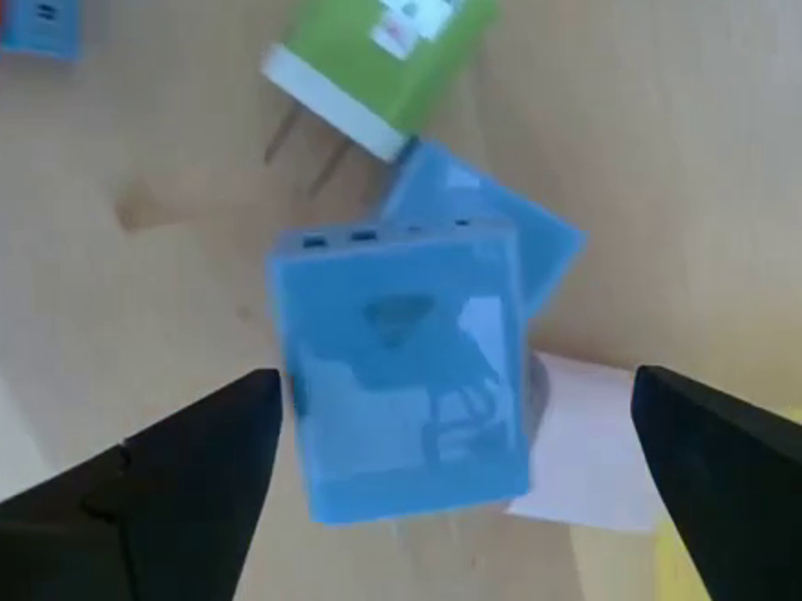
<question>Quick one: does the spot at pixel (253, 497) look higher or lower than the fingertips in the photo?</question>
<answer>In the photo, the spot at pixel (253, 497) appears lower than the fingertips.</answer>
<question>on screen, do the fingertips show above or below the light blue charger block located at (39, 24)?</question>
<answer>The fingertips appear below the light blue charger block located at (39, 24) in the camera image.</answer>
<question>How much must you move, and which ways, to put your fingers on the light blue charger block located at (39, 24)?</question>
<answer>It's 8.6 centimeters to the left, 6.6 centimeters up and 3.4 centimeters forward.</answer>
